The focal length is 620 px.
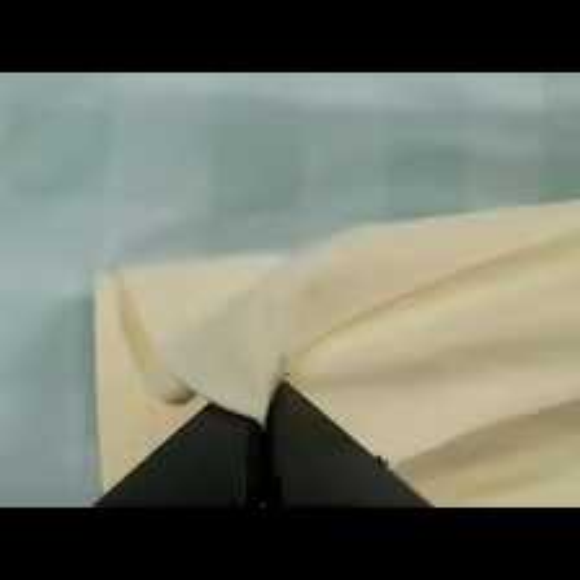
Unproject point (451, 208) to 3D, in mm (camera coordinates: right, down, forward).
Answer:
(80, -40, 274)

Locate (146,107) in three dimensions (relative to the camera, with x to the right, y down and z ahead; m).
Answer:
(-0.048, -0.075, 0.242)

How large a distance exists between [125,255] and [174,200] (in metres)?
0.029

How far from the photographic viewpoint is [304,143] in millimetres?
257

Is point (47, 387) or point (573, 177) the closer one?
point (47, 387)

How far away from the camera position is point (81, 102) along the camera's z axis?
0.774ft

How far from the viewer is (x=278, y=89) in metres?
0.256

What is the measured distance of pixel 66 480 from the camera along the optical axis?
0.229m

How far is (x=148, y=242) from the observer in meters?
0.240

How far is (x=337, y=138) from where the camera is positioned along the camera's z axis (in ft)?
0.856

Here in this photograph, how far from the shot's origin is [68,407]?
23.0 centimetres

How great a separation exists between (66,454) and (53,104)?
130 millimetres

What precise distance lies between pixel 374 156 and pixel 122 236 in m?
0.110

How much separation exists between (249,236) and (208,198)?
0.073 ft

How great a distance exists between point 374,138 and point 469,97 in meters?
0.052

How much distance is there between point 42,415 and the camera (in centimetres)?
22.8

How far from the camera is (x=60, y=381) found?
9.04 inches

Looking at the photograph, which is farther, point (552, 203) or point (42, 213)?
point (552, 203)

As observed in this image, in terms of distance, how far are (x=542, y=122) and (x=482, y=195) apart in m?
0.048

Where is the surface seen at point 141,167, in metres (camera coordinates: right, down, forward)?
(-0.050, -0.051, 0.240)

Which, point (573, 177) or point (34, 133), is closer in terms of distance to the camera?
point (34, 133)
